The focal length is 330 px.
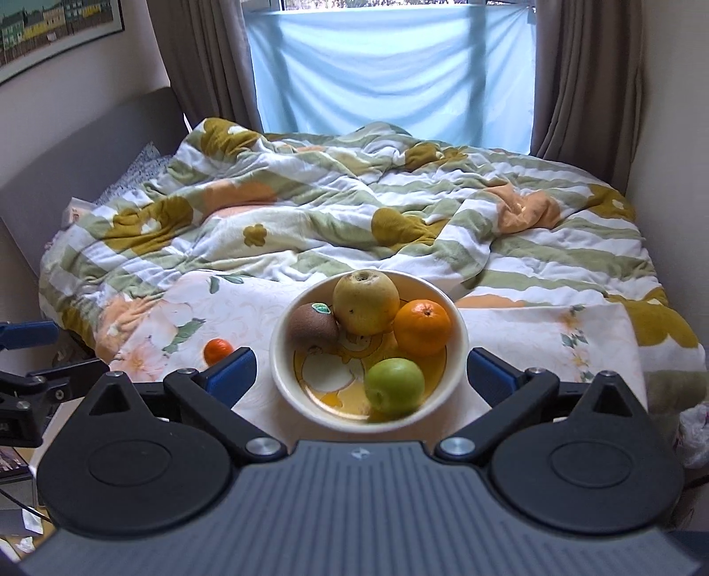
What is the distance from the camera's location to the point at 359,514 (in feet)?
0.133

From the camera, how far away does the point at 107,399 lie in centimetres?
6.6

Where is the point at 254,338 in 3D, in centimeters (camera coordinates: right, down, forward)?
(-12.5, 7.9, 37.7)

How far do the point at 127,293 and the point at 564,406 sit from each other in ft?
3.170

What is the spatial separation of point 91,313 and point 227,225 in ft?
1.638

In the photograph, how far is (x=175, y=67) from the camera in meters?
1.234

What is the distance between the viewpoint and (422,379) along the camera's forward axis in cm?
26.7

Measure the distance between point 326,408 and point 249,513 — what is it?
0.893 ft

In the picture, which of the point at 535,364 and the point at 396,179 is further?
the point at 396,179

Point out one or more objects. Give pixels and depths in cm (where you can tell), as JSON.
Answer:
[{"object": "kiwi", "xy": [313, 327], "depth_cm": 32.5}, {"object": "small tangerine", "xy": [217, 350]}, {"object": "yellow pear", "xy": [366, 301], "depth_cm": 32.8}, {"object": "green apple", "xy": [393, 384], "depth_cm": 26.5}, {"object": "cream bowl", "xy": [284, 386], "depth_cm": 28.9}]

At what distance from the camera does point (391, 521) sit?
0.039 m

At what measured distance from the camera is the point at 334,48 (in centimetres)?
124.5

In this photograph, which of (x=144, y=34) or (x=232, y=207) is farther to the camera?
(x=144, y=34)

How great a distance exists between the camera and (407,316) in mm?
319

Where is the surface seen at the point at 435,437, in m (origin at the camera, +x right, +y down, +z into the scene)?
(0.070, 0.151, 0.270)

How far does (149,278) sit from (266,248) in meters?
0.355

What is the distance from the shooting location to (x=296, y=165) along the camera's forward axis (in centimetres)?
94.4

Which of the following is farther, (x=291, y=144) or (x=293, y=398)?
(x=291, y=144)
